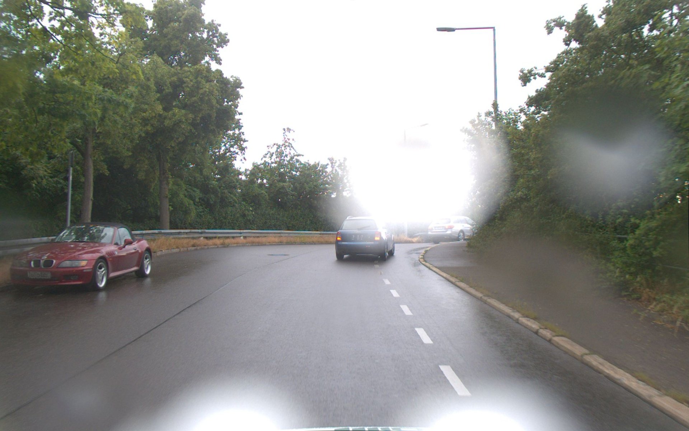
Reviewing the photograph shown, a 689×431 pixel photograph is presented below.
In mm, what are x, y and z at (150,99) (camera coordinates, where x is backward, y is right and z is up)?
(-19077, -6571, 3530)

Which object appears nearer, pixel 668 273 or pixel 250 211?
pixel 668 273

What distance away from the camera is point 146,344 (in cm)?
685

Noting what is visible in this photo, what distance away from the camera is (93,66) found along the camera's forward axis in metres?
13.4

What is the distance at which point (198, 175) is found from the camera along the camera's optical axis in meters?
32.7

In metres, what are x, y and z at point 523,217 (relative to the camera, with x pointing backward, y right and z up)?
(-16.39, 4.90, -0.16)

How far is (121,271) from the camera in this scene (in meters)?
12.6

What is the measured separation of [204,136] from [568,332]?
67.0ft

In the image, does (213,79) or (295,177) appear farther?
(295,177)

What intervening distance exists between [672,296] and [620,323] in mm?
1124

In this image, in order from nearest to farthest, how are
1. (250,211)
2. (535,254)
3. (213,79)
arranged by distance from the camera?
(535,254), (213,79), (250,211)

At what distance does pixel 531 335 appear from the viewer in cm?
753

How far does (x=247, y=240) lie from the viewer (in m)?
29.8

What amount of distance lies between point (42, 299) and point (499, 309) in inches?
320

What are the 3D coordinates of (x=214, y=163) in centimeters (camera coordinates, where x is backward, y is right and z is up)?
(-3822, -892, 304)

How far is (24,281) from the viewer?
1092 cm

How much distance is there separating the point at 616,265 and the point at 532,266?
389 cm

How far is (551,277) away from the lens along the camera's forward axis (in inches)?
514

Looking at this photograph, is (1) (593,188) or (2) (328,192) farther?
(2) (328,192)

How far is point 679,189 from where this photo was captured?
952cm

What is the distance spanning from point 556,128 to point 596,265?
2848mm

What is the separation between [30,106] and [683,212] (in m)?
14.7

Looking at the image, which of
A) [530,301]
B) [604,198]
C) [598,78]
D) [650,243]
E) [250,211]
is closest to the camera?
[530,301]
